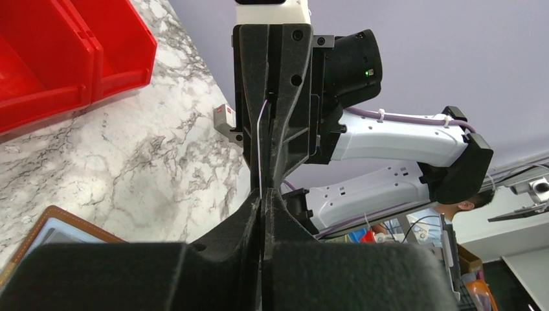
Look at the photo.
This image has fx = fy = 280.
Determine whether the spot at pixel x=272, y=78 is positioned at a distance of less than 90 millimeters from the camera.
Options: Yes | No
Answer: No
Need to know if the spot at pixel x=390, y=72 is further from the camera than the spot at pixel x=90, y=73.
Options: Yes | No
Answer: Yes
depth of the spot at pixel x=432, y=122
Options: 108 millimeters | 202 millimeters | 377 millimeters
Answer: 377 millimeters
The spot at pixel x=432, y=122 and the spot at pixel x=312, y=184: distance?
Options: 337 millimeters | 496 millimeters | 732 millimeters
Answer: 496 millimeters
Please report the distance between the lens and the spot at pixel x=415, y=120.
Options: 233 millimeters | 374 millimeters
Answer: 374 millimeters
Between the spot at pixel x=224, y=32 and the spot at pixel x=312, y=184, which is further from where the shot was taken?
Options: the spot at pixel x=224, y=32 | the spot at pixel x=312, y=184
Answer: the spot at pixel x=312, y=184
